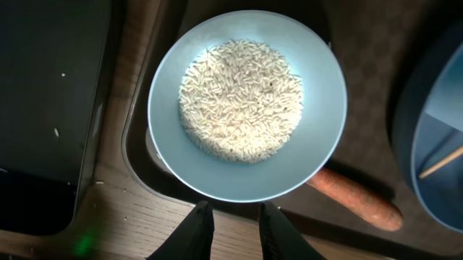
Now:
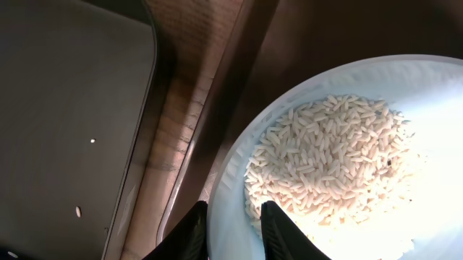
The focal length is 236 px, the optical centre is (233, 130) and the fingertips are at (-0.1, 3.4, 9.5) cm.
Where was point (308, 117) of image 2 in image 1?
[217, 55]
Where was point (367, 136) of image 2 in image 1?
[256, 66]
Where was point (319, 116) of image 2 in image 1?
[224, 54]
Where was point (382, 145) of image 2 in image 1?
[266, 73]
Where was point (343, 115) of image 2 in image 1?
[240, 53]
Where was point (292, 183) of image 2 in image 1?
[209, 100]
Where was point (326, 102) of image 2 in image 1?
[229, 44]
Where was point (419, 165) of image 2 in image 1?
[291, 85]
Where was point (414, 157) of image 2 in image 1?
[287, 79]
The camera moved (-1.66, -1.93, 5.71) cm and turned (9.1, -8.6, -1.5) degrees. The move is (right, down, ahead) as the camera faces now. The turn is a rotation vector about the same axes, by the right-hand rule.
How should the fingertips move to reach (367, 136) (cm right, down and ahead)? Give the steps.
Match in image 1: (256, 66)
Lens distortion: small
With the camera's turn undone = (256, 66) rotated by (-9.1, 8.6, 1.5) degrees = (293, 105)
Parallax in x = 293 - 367 = -74 px
Pixels from centre = 293 - 233 = 60 px
Depth = (focal length × move right - pixels from centre × move ahead) / parallax = (236 × (-1.66) - 60 × 5.71) / (-74) = (-391.76 - 342.6) / (-74) = -734.36 / (-74) = 9.9 cm
Right of the camera = (x - centre x) × depth / focal length = (367 - 233) × 9.9 / 236 = 5.6 cm
Down from the camera = (y - centre y) × depth / focal length = (136 - 130) × 9.9 / 236 = 0.3 cm
From the fingertips = (right, down, depth) - fingertips = (5.6, 0.3, 9.9) - (-0.1, 3.4, 9.5) = (5.7, -3.1, 0.4) cm
Is that point where the fingertips would close? no
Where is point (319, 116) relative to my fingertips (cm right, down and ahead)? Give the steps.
Match in image 1: (224, 54)
Lens distortion: small
With the camera's turn undone = (224, 54) rotated by (-9.1, 8.6, 1.5) degrees = (261, 94)
Parallax in x = 261 - 319 = -58 px
Pixels from centre = 261 - 233 = 28 px
Depth = (focal length × move right - pixels from centre × move ahead) / parallax = (236 × (-1.66) - 28 × 5.71) / (-58) = (-391.76 - 159.88) / (-58) = -551.64 / (-58) = 9.5 cm
Right of the camera = (x - centre x) × depth / focal length = (319 - 233) × 9.5 / 236 = 3.5 cm
Down from the camera = (y - centre y) × depth / focal length = (116 - 130) × 9.5 / 236 = -0.6 cm
From the fingertips = (right, down, depth) - fingertips = (3.5, -0.6, 9.5) - (-0.1, 3.4, 9.5) = (3.6, -4.0, 0.0) cm
Is that point where the fingertips would close? no
